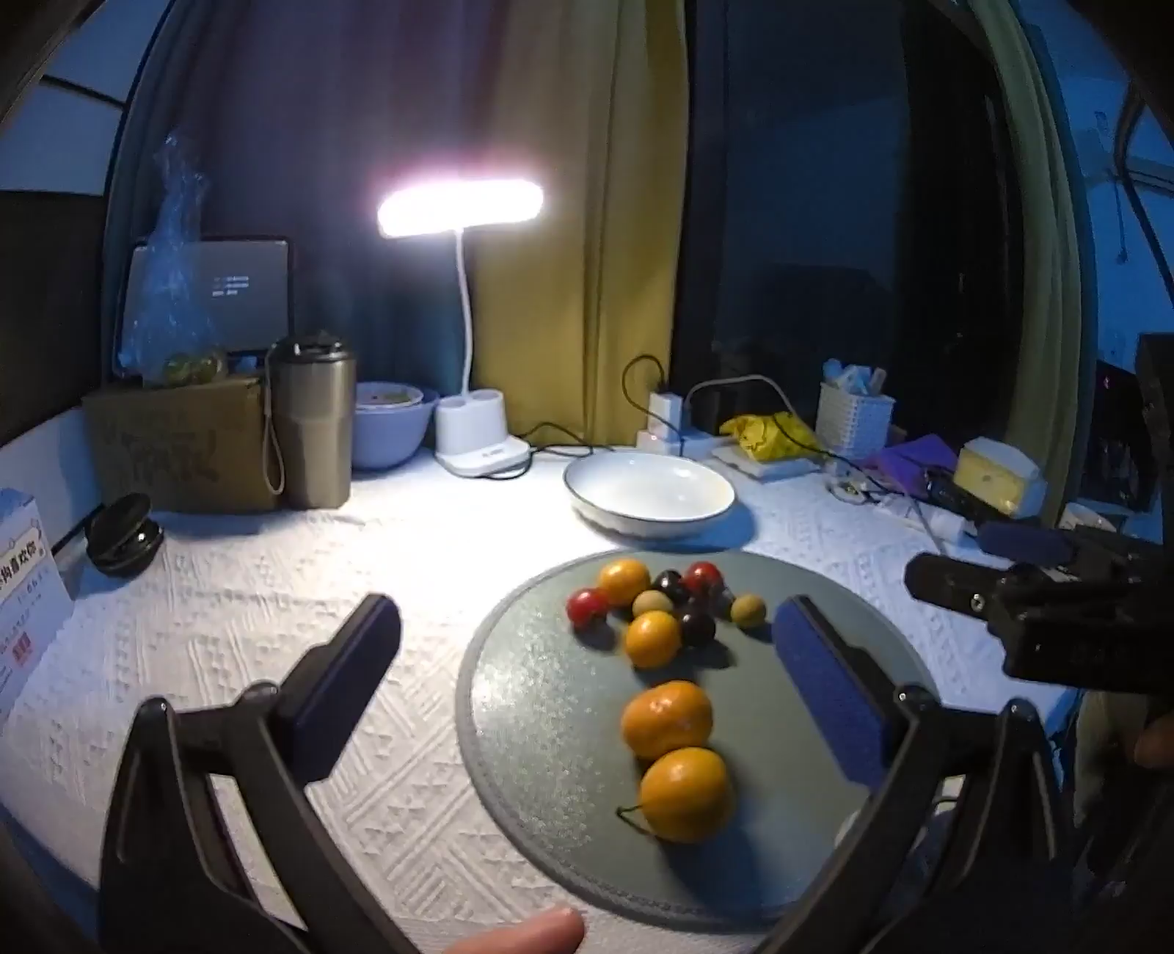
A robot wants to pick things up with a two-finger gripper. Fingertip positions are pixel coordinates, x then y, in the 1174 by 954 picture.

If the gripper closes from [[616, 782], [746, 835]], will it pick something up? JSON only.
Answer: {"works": true}

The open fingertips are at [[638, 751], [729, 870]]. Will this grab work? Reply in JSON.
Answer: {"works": true}

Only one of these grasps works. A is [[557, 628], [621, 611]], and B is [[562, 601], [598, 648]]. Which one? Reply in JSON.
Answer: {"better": "B", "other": "blocked"}

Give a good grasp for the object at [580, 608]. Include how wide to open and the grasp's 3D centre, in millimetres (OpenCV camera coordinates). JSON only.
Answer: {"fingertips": [[555, 618], [618, 623]], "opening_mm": 41, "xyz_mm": [2, 94, 279]}

